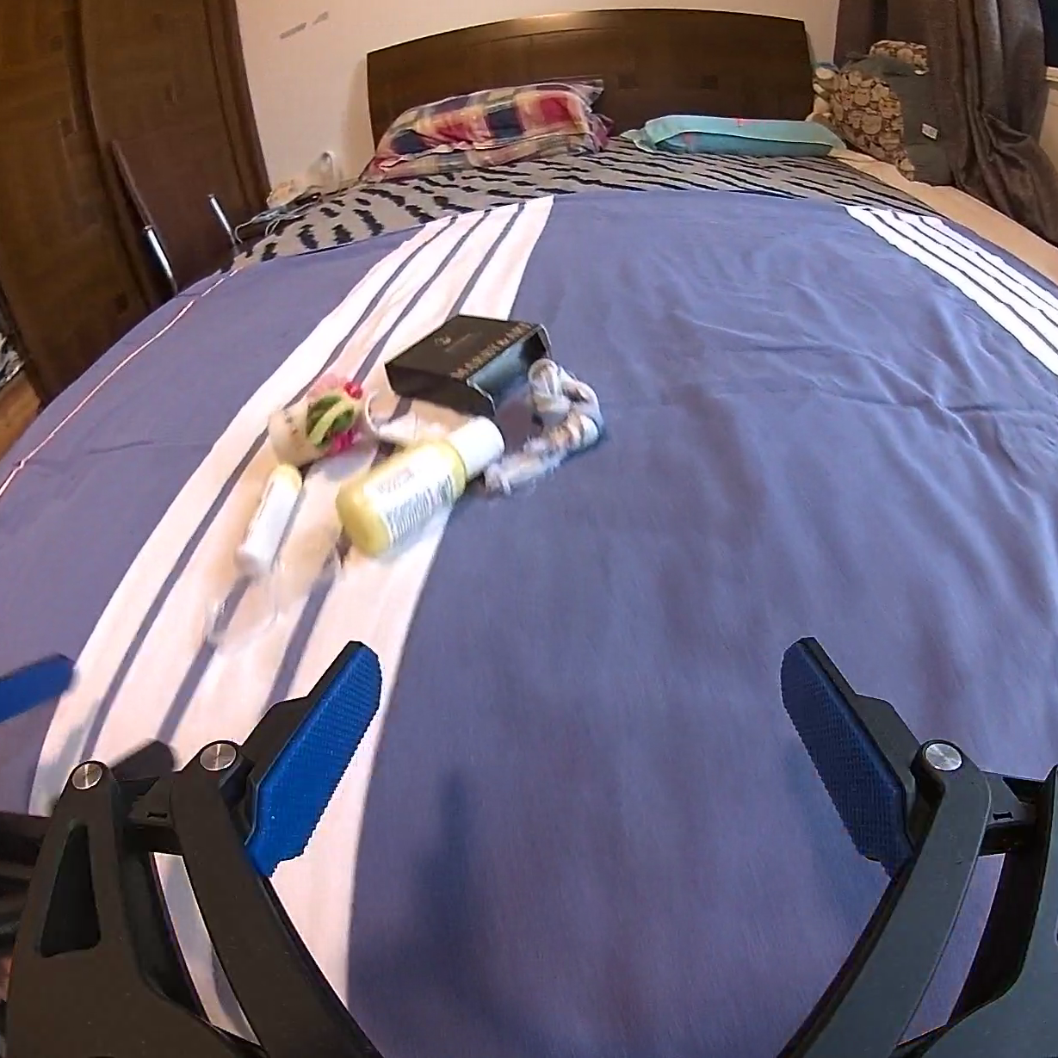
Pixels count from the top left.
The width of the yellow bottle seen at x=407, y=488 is 0.030m.
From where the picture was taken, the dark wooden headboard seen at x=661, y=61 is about 1.222m away.
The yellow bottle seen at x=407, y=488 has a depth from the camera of 0.211m.
